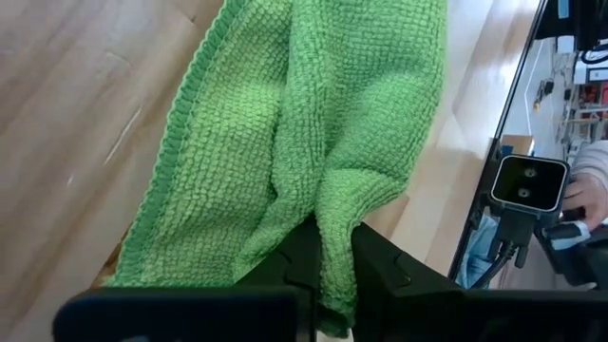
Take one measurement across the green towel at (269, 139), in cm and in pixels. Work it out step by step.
Physical size: about 7.8 cm
Opposite edges: (173, 105), (403, 188)
Size in the image = sqrt((403 - 173)^2 + (188 - 105)^2) = 245 px
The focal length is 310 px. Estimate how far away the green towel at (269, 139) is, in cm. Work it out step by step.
Distance from the camera = focal length * physical size / size in the image = 310 * 7.8 / 245 = 9.9 cm
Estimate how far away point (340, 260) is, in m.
0.082
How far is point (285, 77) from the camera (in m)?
0.107
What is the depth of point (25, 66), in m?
0.072
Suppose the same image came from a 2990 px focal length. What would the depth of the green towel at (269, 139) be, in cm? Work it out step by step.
Distance from the camera = focal length * physical size / size in the image = 2990 * 7.8 / 245 = 95.2 cm
